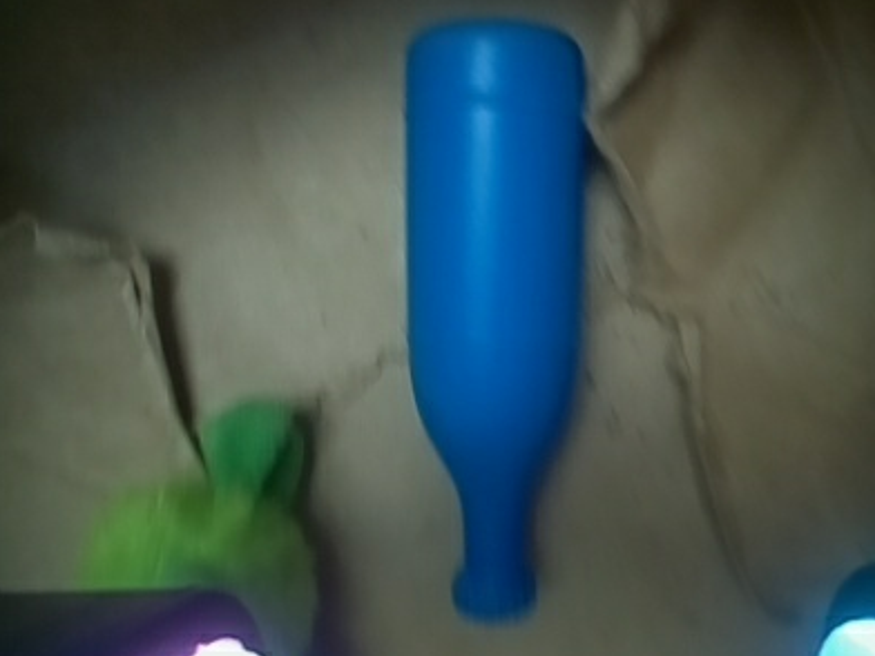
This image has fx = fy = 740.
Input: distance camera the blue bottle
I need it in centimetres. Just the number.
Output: 13.3
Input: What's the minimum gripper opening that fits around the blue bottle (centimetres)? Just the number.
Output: 3.3
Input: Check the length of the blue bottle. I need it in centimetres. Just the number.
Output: 11.3
